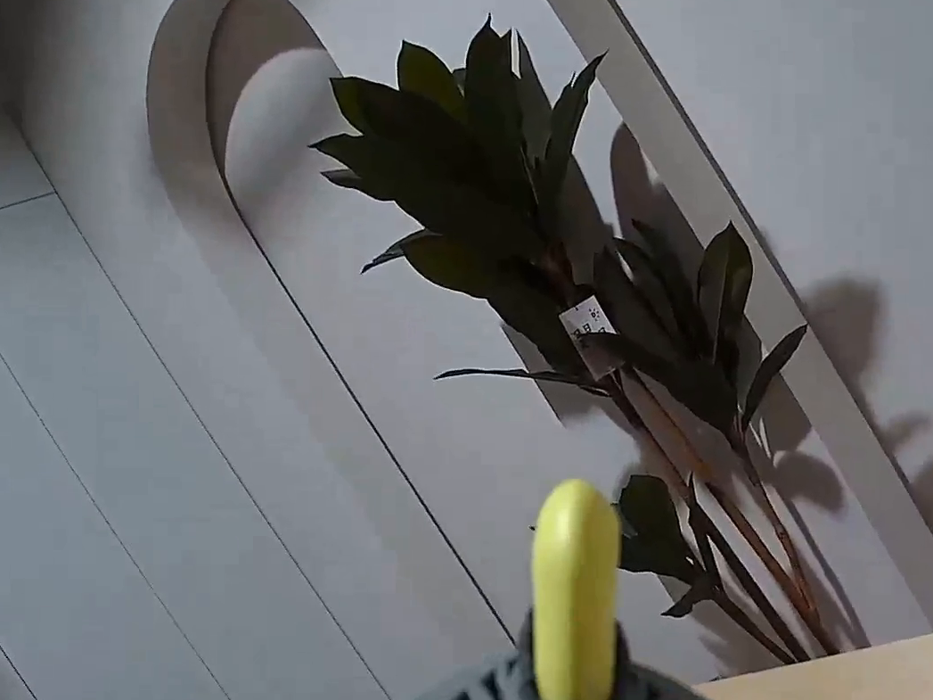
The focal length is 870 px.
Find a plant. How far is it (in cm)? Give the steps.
Location: (466, 148)
Opposite edges: (397, 71), (808, 573)
Span in the image = √((808 − 397)² + (573 − 71)²) = 649 px
True span ≈ 107.8 cm
Distance = focal length × true span / span in the image = 870 × 107.8 / 649 = 144.5 cm
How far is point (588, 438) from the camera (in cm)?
179.8
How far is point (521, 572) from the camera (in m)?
2.302
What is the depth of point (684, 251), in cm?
147.1
